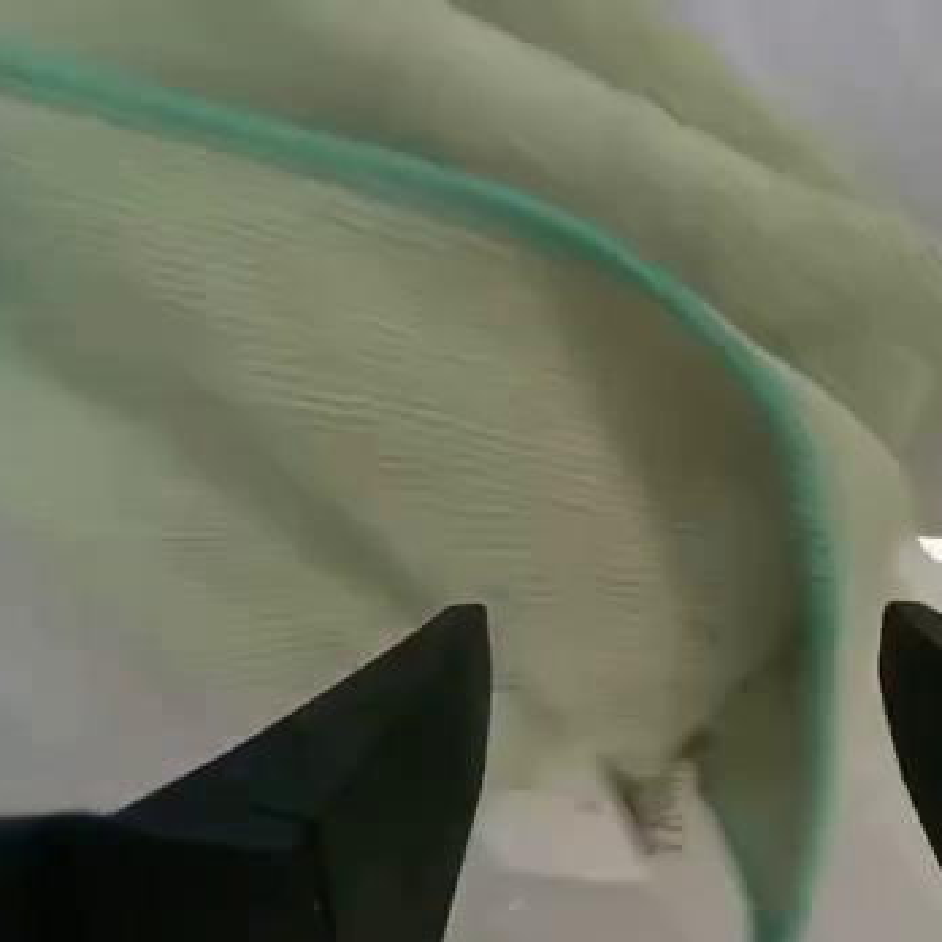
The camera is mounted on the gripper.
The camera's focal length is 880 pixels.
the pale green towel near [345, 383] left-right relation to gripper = left
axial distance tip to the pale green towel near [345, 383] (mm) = 66
